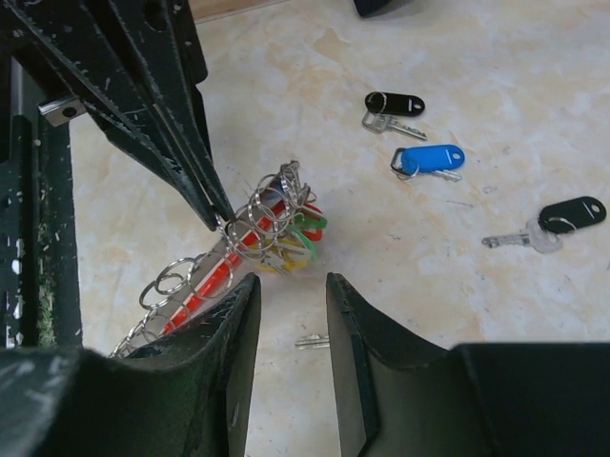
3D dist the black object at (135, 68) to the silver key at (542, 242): 267 mm
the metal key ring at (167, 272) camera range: 271 mm
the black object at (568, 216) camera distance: 259 mm
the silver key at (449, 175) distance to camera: 282 mm
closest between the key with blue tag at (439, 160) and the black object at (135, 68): the black object
